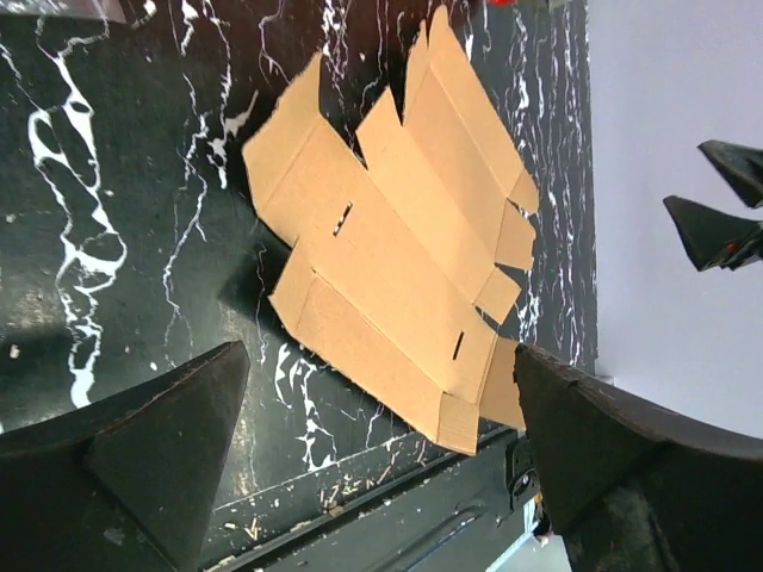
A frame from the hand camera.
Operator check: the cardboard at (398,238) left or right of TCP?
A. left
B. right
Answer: B
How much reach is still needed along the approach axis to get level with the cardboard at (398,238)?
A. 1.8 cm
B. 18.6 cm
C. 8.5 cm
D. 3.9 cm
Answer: B
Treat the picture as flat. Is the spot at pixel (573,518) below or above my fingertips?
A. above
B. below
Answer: B
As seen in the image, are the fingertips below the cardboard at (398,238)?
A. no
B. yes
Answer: B
